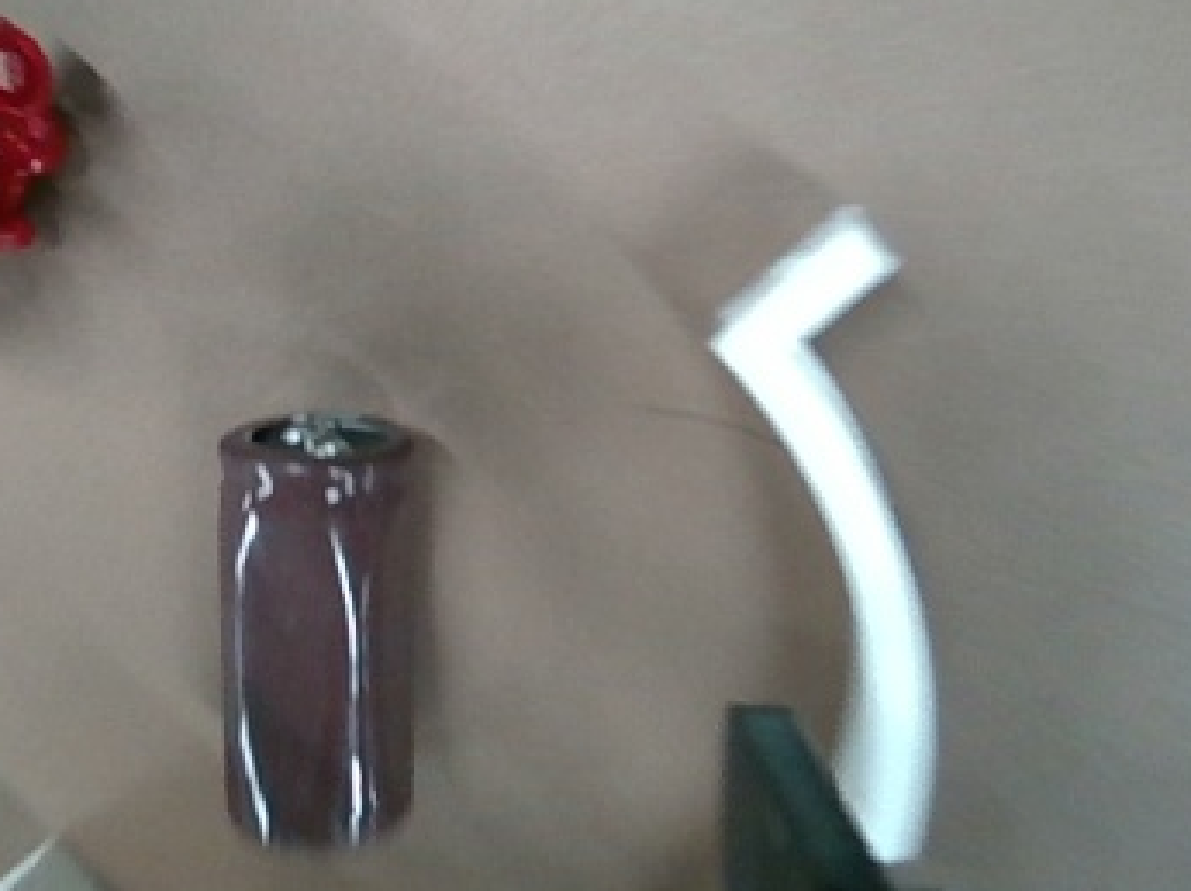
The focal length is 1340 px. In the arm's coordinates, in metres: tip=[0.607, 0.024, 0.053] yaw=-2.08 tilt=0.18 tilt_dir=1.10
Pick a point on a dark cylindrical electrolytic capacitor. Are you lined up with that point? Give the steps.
Dark cylindrical electrolytic capacitor: at (315, 626)
Spot straight below the gripper: (406, 649)
Offset right in the image ≈ -0.012 m
Offset up in the image ≈ 0.006 m
Image right, in the arm's axes = (cos(yaw), sin(yaw)) = (cos(-2.08), sin(-2.08)) = (-0.487, -0.873)
Image up, in the arm's axes = (-sin(yaw), cos(yaw)) = (0.873, -0.487)
Move = offset right × image right + offset up × image up = -0.012 × (-0.487, -0.873) + 0.006 × (0.873, -0.487) = (0.011, 0.008) m
Target = tip + move = (0.607, 0.024) + (0.011, 0.008) = (0.618, 0.032) m
Distance to move = √(0.011² + 0.008²) = 0.014 m
Lined up (within 0.02 m)? 0.014 < 0.02, so yes
